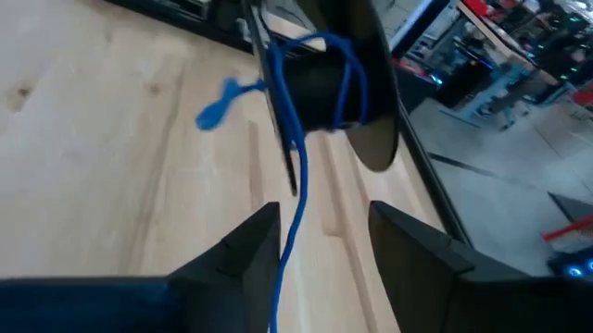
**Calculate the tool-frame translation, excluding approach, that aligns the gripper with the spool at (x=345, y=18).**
Shift 0.2 in right and 2.6 in up.

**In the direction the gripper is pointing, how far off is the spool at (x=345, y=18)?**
0.7 in along the approach axis.

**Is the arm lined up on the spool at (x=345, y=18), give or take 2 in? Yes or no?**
no

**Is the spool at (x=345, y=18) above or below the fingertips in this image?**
In the image, the spool at (x=345, y=18) is above the fingertips.

